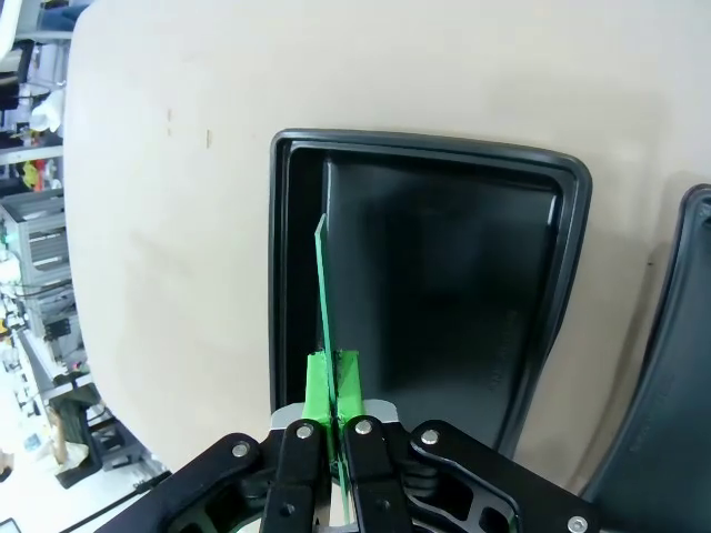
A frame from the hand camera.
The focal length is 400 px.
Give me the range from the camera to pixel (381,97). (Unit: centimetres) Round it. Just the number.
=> 18
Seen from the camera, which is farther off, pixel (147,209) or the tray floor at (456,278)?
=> pixel (147,209)
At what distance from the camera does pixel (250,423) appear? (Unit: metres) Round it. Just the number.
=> 0.31
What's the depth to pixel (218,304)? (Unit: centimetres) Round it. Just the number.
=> 29
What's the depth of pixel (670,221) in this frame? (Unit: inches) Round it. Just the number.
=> 5
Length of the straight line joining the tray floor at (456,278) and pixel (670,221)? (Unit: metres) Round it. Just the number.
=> 0.10
